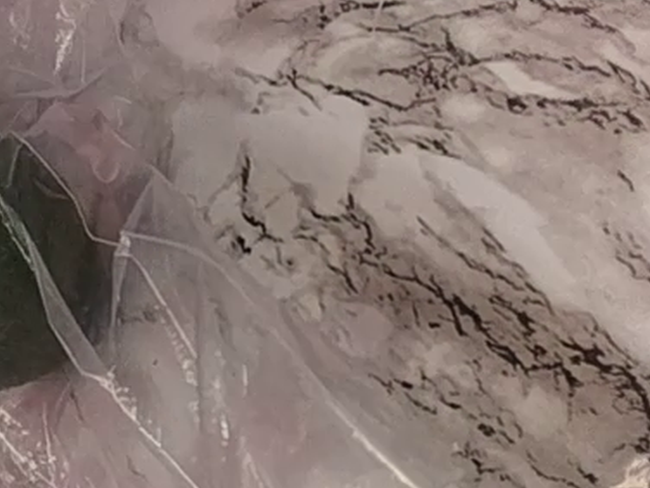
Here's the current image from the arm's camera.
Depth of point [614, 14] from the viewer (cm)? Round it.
11
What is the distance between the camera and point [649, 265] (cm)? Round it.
10
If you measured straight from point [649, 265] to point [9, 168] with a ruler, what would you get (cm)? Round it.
16
